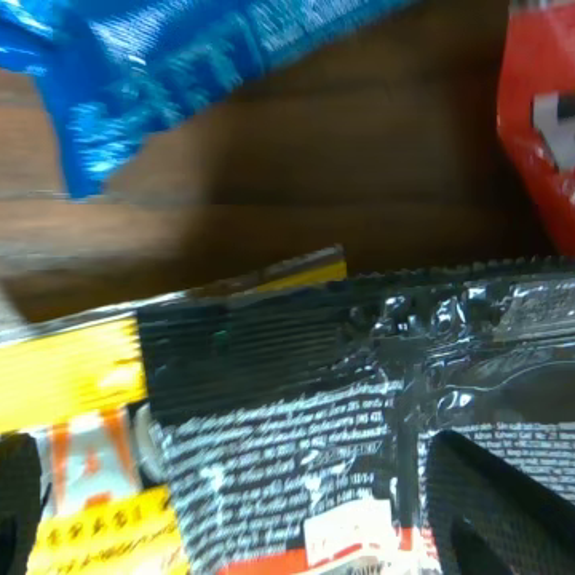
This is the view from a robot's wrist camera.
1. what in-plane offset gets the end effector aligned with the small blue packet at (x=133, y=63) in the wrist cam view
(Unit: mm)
19 to the left / 69 up
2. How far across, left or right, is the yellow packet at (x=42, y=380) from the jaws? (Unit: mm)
44 to the left
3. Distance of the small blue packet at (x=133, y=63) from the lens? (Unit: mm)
103
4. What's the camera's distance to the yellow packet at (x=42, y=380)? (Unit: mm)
124
